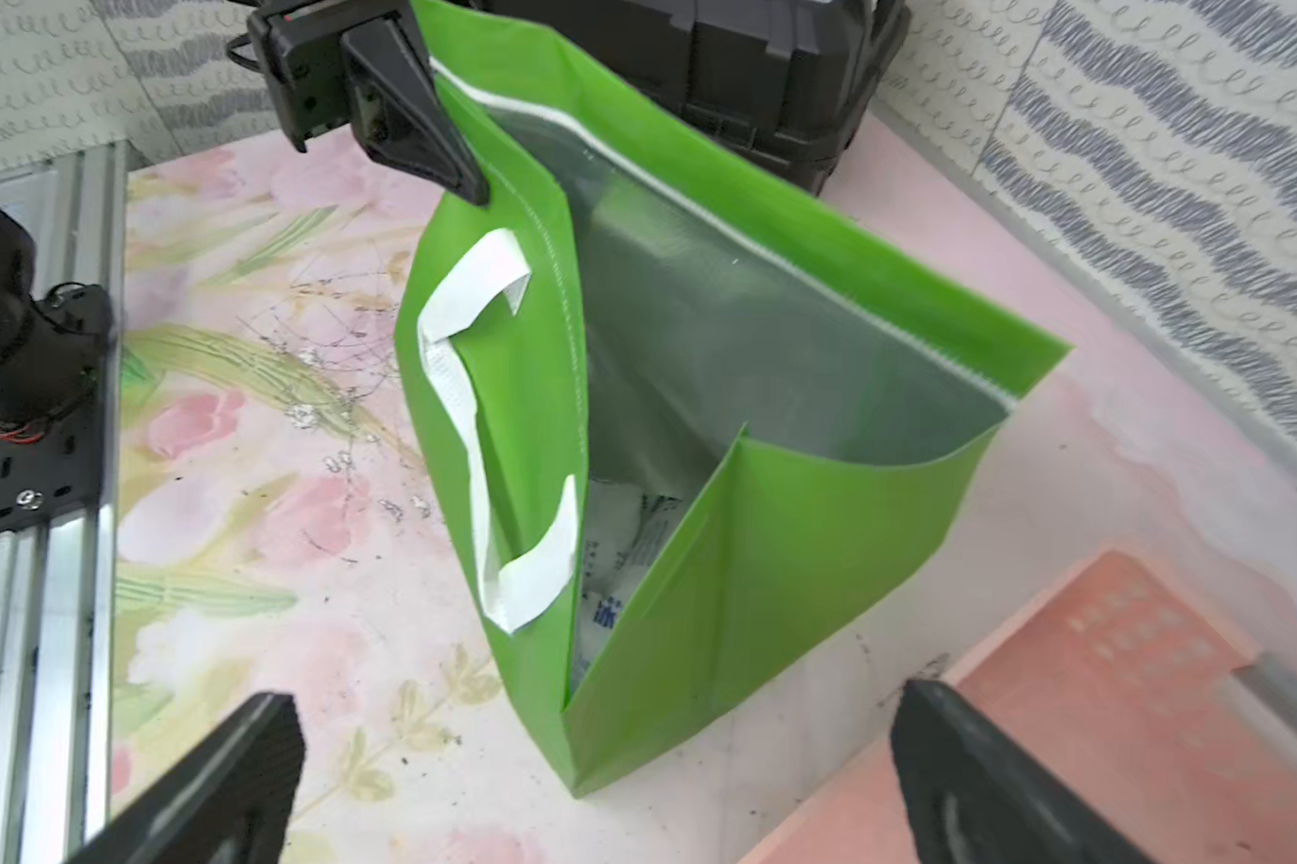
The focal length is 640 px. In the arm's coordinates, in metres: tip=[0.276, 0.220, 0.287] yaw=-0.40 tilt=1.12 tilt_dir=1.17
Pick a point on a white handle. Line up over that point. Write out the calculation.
White handle: pixel (520, 584)
Going straight down, the gripper lands at: (589, 833)
Error right in the image ≈ -0.029 m
Error up in the image ≈ 0.072 m
Image right, in the arm's axes = (cos(yaw), sin(yaw)) = (cos(-0.40), sin(-0.40)) = (0.921, -0.389)
Image up, in the arm's axes = (-sin(yaw), cos(yaw)) = (0.389, 0.921)
Move = error right × image right + error up × image up = -0.029 × (0.921, -0.389) + 0.072 × (0.389, 0.921) = (0.001, 0.078) m
New position = tip + move = (0.276, 0.220) + (0.001, 0.078) = (0.277, 0.298) m
Distance to move = √(0.001² + 0.078²) = 0.078 m
Lined up before moving (within 0.02 m)? 0.078 ≥ 0.02, so no
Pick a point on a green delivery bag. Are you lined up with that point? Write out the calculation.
Green delivery bag: pixel (772, 513)
Going straight down, the gripper lands at: (589, 833)
Error right in the image ≈ 0.050 m
Error up in the image ≈ 0.059 m
Image right, in the arm's axes = (cos(yaw), sin(yaw)) = (cos(-0.40), sin(-0.40)) = (0.921, -0.389)
Image up, in the arm's axes = (-sin(yaw), cos(yaw)) = (0.389, 0.921)
Move = error right × image right + error up × image up = 0.050 × (0.921, -0.389) + 0.059 × (0.389, 0.921) = (0.069, 0.035) m
New position = tip + move = (0.276, 0.220) + (0.069, 0.035) = (0.345, 0.255) m
Distance to move = √(0.069² + 0.035²) = 0.077 m
Lined up (within 0.02 m)? 0.077 ≥ 0.02, so no
